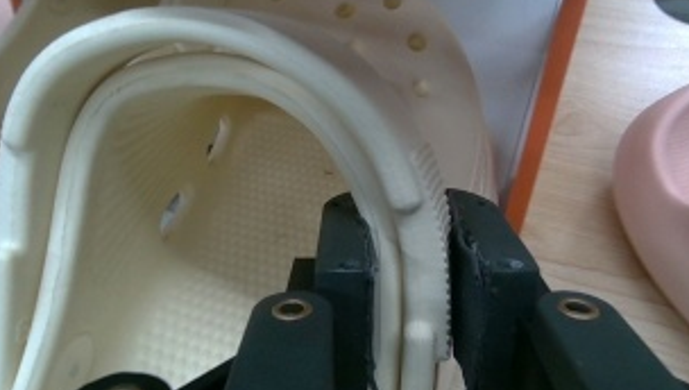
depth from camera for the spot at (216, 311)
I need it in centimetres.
I'd say 17 centimetres.
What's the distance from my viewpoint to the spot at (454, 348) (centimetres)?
About 9 centimetres from the camera.
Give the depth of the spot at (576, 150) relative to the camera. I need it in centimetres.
The spot at (576, 150) sits about 21 centimetres away.
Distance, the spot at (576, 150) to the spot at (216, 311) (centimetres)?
~16 centimetres
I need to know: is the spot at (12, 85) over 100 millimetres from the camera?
Yep.
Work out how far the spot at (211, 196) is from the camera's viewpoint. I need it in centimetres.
17 centimetres or so.
